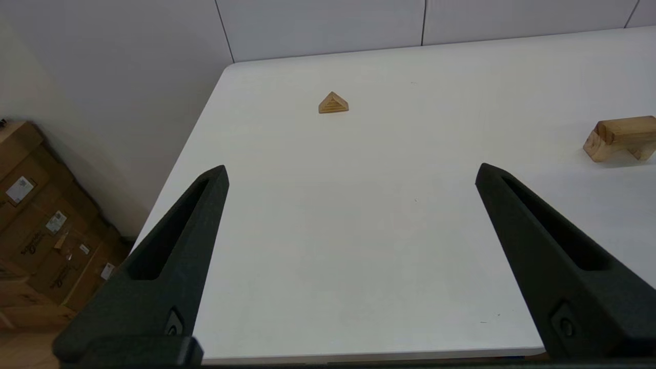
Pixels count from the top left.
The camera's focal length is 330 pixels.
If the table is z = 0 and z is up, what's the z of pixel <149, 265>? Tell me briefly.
Its height is 22.3 centimeters.

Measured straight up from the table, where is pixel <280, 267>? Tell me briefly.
Its height is 0.0 centimeters.

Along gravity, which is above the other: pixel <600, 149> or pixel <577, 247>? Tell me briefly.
It's pixel <577, 247>.

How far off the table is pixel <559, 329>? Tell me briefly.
It's 20.3 centimeters up.

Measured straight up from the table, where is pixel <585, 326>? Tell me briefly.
Its height is 21.2 centimeters.

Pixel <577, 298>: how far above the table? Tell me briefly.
Its height is 21.4 centimeters.

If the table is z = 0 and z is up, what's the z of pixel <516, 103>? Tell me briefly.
It's 0.0 centimeters up.

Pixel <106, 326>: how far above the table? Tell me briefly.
Its height is 23.0 centimeters.

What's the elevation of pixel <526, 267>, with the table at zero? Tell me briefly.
It's 20.2 centimeters up.

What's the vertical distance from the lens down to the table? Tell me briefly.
The camera is at 28.7 centimeters.

